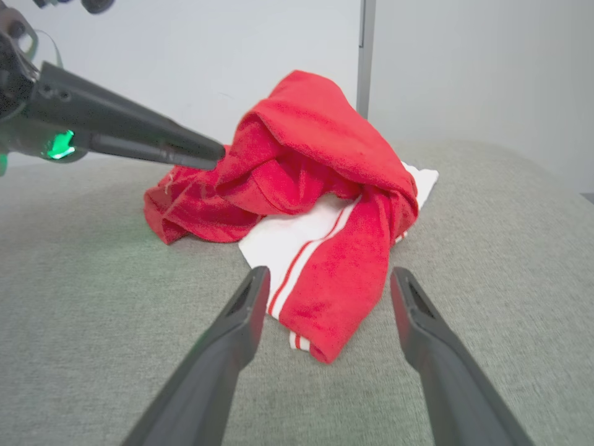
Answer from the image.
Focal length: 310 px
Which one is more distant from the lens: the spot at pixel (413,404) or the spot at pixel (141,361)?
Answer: The spot at pixel (141,361) is the more distant one.
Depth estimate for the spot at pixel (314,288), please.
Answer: I'd estimate 180mm.
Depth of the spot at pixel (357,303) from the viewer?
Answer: Roughly 173mm from the viewpoint.
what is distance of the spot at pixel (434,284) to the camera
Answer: 212mm.
